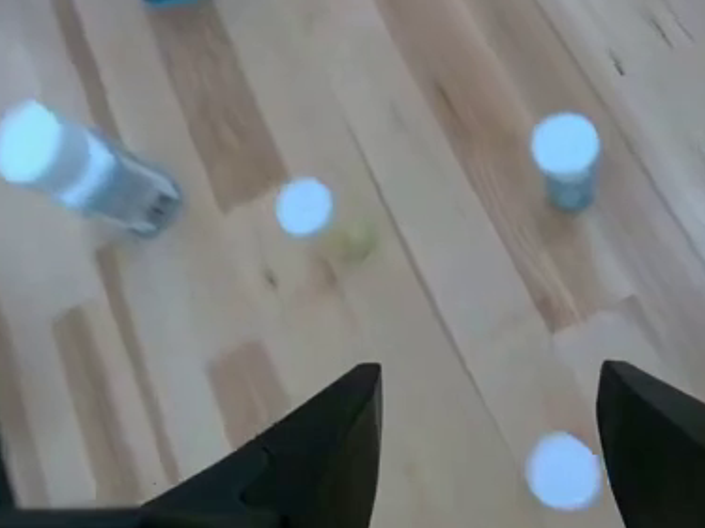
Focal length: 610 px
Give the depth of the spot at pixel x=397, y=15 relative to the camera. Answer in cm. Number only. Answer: 35.5
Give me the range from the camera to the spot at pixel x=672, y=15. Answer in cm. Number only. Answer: 29.5
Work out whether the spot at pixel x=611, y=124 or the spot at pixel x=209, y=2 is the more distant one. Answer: spot at pixel x=209, y=2
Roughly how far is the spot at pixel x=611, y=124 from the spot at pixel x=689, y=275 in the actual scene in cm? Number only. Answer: 8.5
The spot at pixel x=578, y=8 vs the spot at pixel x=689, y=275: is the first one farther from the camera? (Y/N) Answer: Y
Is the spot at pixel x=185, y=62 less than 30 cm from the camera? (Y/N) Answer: N
